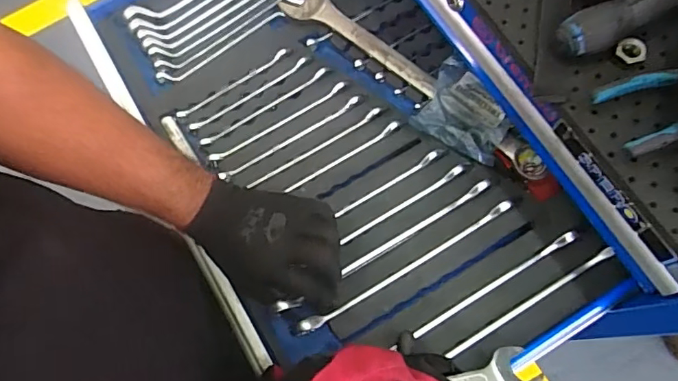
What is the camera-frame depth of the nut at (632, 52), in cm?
40.2
